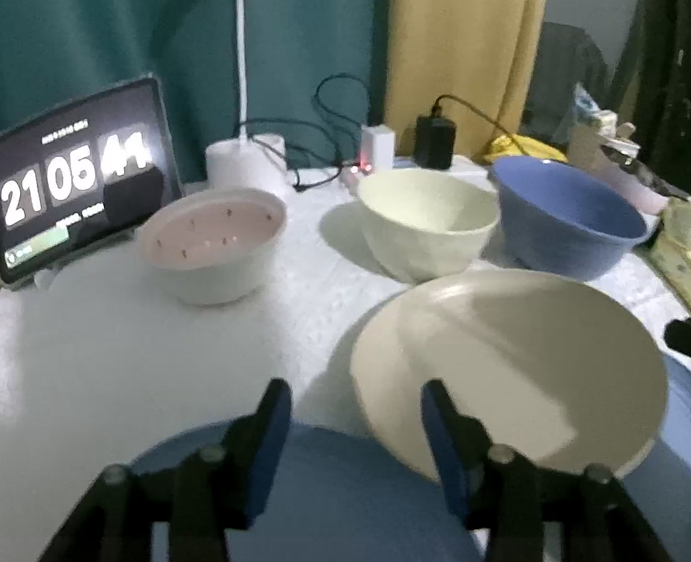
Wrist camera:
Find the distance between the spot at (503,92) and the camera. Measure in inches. Roughly 15.7 in.
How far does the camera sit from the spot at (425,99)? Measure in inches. Roughly 15.6 in.
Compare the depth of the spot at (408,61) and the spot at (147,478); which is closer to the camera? The spot at (147,478).
